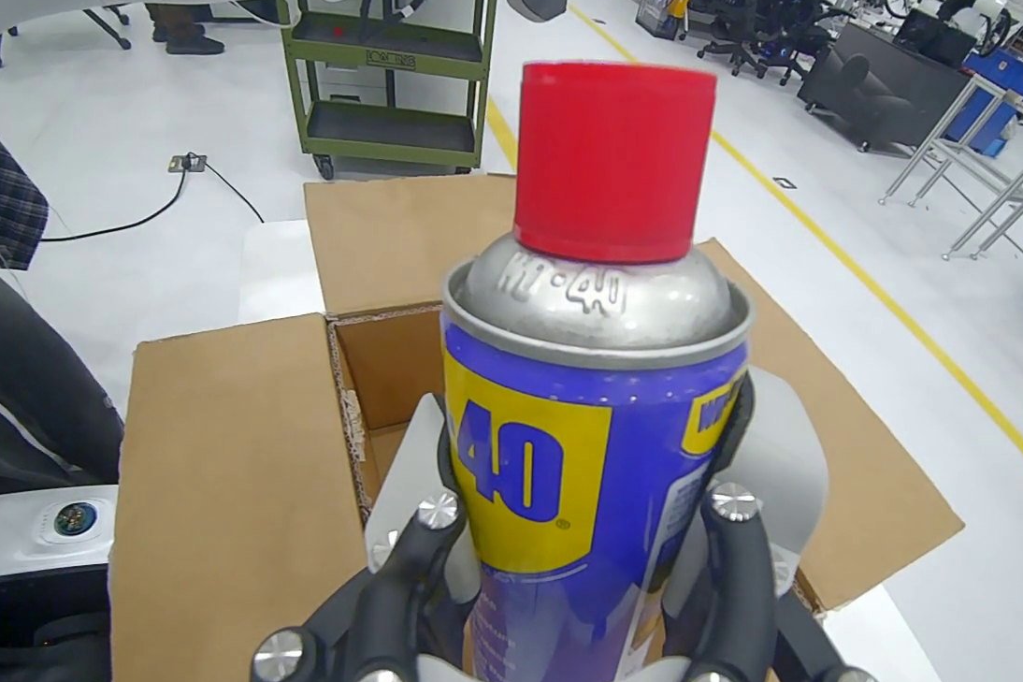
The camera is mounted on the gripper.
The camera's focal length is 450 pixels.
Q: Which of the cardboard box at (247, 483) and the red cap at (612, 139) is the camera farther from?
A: The cardboard box
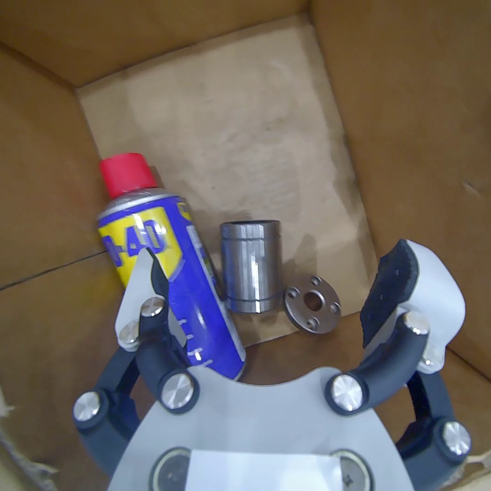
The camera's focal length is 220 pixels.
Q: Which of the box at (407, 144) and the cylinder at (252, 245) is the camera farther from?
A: The cylinder
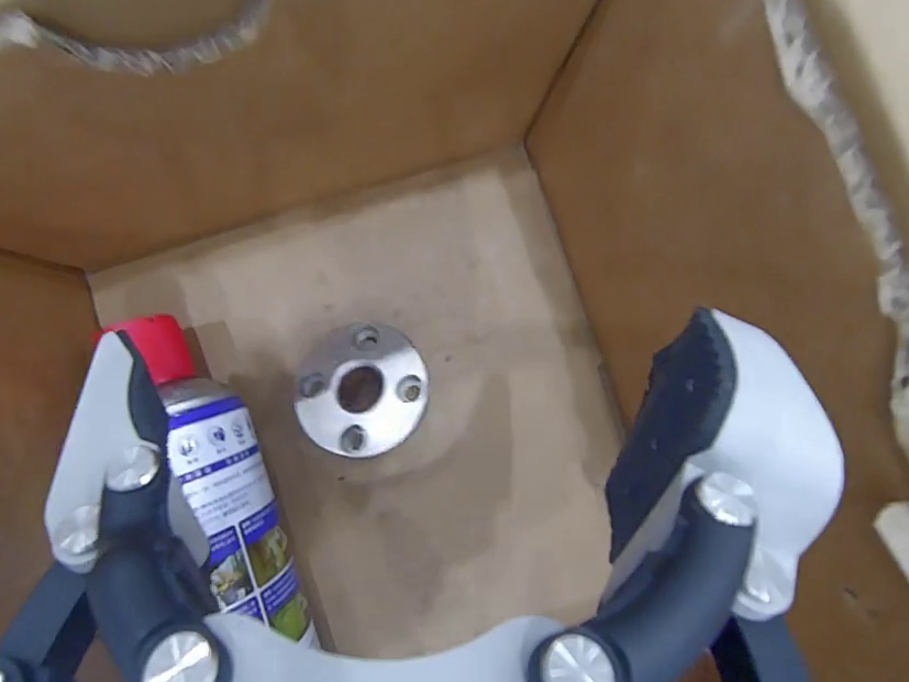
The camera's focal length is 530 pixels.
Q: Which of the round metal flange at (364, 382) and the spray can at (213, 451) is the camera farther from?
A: The round metal flange
